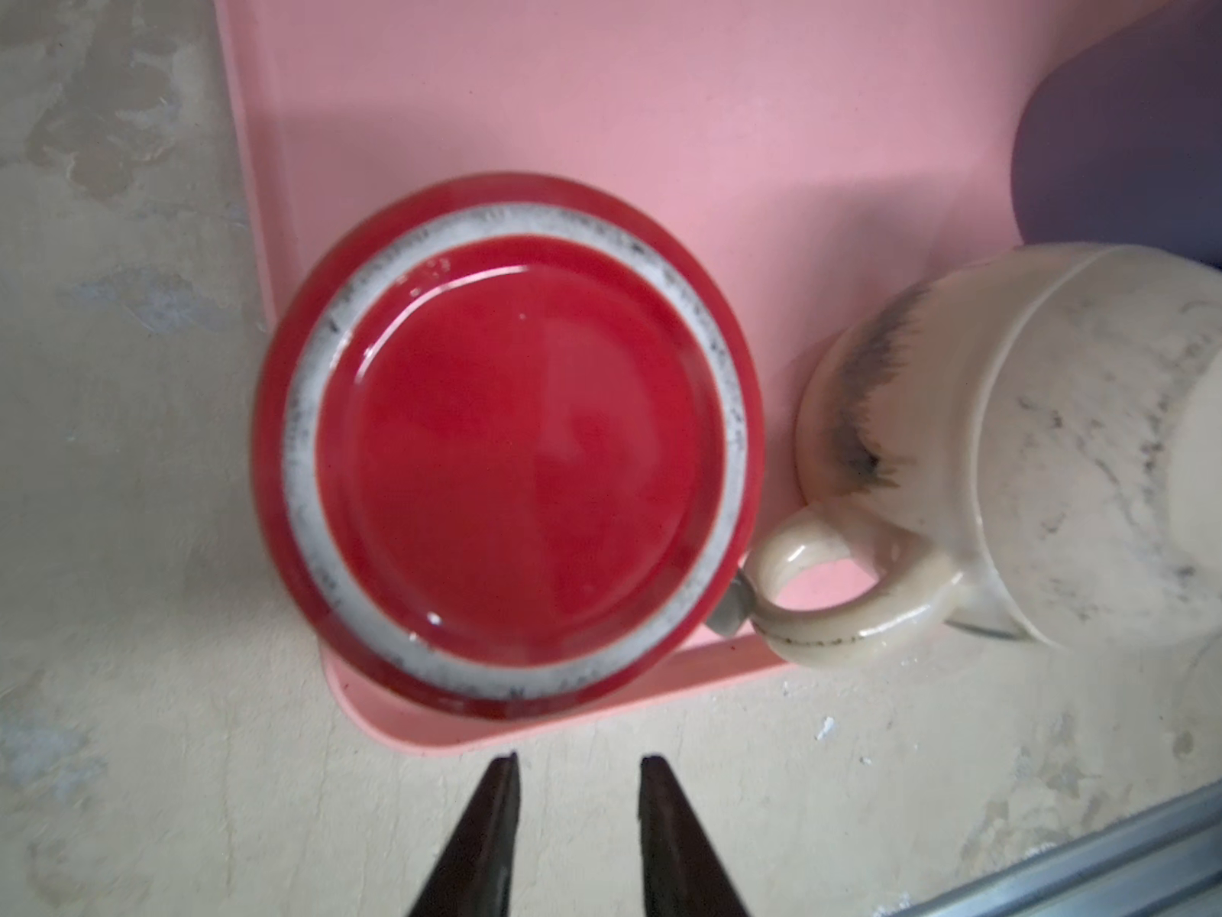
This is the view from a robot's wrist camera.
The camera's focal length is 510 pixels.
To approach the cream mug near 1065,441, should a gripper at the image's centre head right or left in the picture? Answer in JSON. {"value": "right"}
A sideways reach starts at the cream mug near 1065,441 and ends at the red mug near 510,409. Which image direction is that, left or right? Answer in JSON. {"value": "left"}
